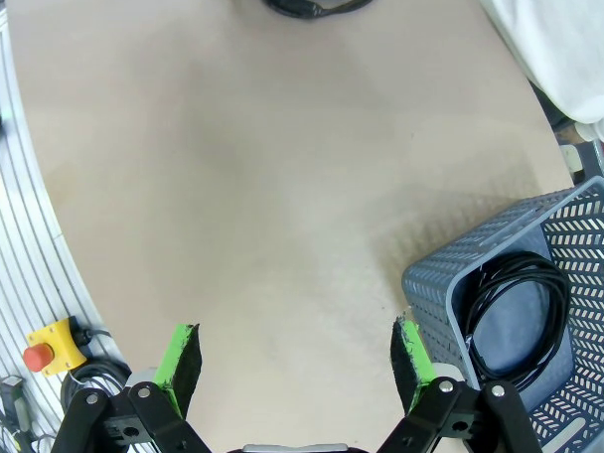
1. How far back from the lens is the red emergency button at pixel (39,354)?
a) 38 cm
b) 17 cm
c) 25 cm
a
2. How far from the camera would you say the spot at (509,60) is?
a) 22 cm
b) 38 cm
b
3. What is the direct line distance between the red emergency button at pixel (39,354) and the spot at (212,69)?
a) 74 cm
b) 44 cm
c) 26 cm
b
